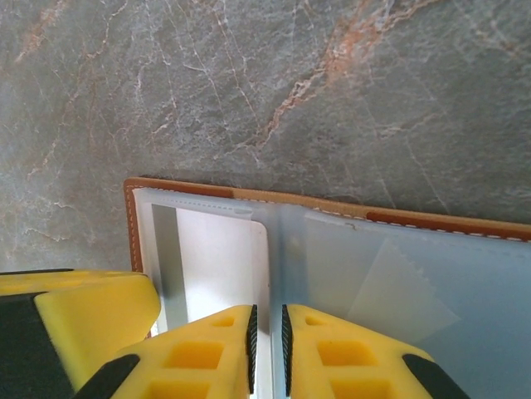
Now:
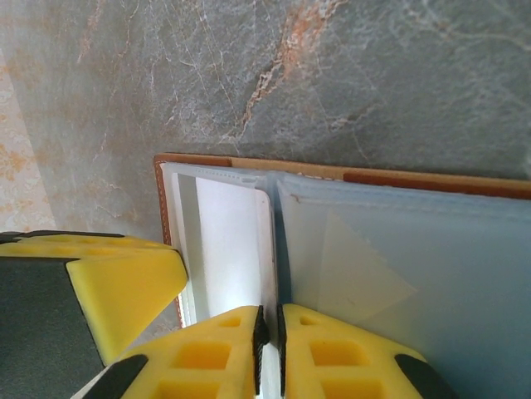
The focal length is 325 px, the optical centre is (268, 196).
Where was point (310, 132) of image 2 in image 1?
[355, 140]
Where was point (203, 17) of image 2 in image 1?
[223, 21]
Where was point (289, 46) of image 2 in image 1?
[335, 55]
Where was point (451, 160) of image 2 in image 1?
[512, 163]
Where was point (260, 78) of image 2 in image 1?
[296, 86]
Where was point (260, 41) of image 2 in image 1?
[298, 49]
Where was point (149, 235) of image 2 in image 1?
[113, 258]
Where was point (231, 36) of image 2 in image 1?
[259, 43]
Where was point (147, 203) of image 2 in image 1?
[113, 221]
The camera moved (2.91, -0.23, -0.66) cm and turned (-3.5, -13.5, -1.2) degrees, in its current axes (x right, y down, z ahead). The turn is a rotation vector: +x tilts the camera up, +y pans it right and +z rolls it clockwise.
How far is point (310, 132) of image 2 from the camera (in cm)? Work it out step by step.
Same point in image 1: (355, 140)
Lens distortion: small
Corrected for the turn = (355, 140) rotated by (3.5, 13.5, 1.2) degrees = (448, 115)
Parallax in x = 448 - 310 = 138 px
Pixels from centre = 448 - 268 = 180 px
Depth = (focal length * move right - pixels from centre * move ahead) / parallax = (325 * 2.91 - 180 * (-0.66)) / 138 = (945.75 - (-118.8)) / 138 = 1064.55 / 138 = 7.7 cm
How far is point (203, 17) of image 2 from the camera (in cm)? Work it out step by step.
Same point in image 1: (223, 21)
Lens distortion: small
Corrected for the turn = (223, 21) rotated by (3.5, 13.5, 1.2) degrees = (304, -5)
Parallax in x = 304 - 203 = 101 px
Pixels from centre = 304 - 268 = 36 px
Depth = (focal length * move right - pixels from centre * move ahead) / parallax = (325 * 2.91 - 36 * (-0.66)) / 101 = (945.75 - (-23.76)) / 101 = 969.51 / 101 = 9.6 cm
